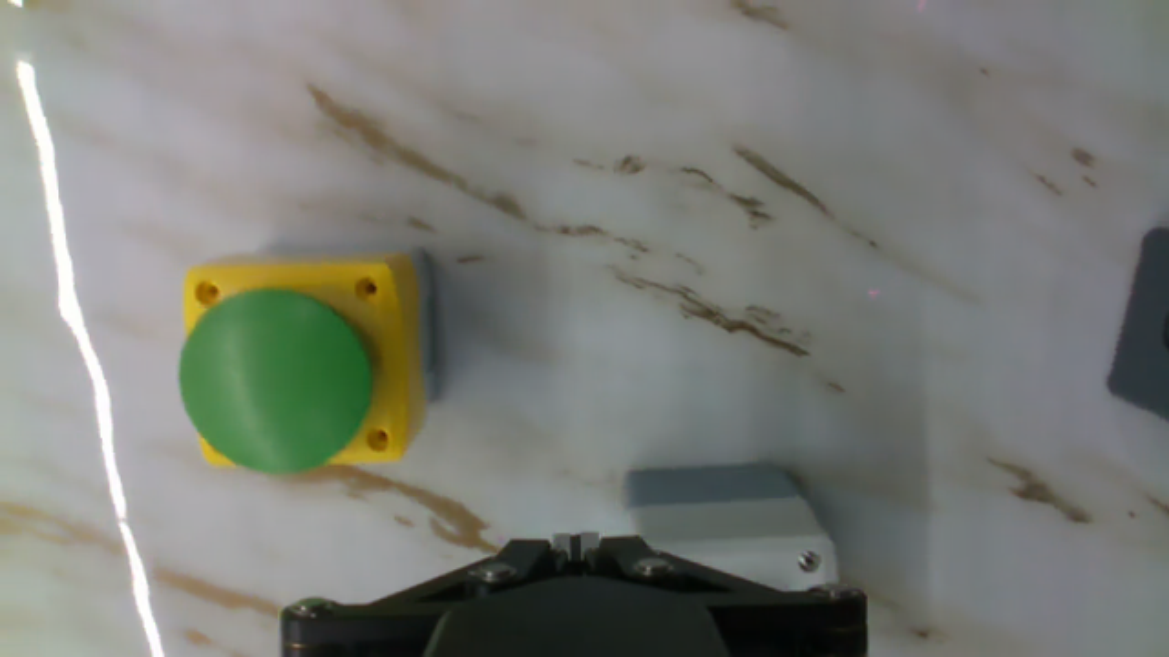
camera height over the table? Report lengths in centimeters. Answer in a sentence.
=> The camera is 34 cm above the table.
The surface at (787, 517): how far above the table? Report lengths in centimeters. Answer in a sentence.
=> Relative to the table, the height of the surface at (787, 517) is 6 cm.
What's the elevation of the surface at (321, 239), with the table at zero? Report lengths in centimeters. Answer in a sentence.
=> The surface at (321, 239) is 0 cm above the table.
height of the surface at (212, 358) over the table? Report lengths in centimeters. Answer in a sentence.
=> The surface at (212, 358) is 9 cm above the table.
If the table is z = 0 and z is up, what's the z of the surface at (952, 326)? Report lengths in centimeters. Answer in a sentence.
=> The surface at (952, 326) is 0 cm above the table.
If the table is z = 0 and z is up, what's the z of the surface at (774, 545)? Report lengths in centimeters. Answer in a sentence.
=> Relative to the table, the height of the surface at (774, 545) is 7 cm.
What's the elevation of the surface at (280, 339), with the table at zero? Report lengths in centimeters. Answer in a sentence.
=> The surface at (280, 339) is 9 cm above the table.
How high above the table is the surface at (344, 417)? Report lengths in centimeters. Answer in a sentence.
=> Relative to the table, the height of the surface at (344, 417) is 9 cm.
